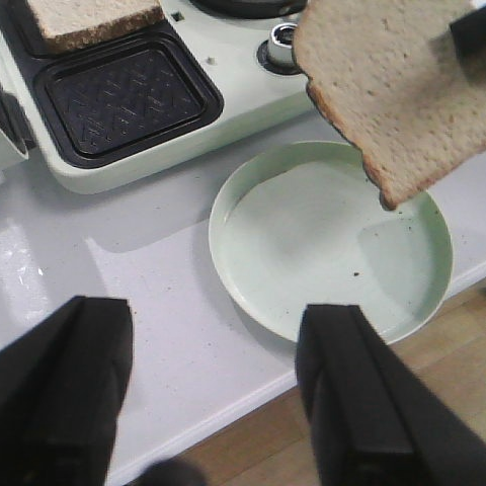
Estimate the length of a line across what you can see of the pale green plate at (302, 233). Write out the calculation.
True size ≈ 18.2 cm
Edges: (209, 239), (450, 244)
Size in pixels = √((450 − 209)² + (244 − 239)²) = 241 px
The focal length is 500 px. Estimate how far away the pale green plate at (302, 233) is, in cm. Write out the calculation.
Depth = focal length × true size ÷ size in pixels = 500 × 18.2 ÷ 241 = 37.8 cm
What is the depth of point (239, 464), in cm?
100.2
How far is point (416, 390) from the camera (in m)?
0.08
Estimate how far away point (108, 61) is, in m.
0.44
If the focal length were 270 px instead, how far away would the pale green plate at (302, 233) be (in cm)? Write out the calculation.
Depth = focal length × true size ÷ size in pixels = 270 × 18.2 ÷ 241 = 20.4 cm
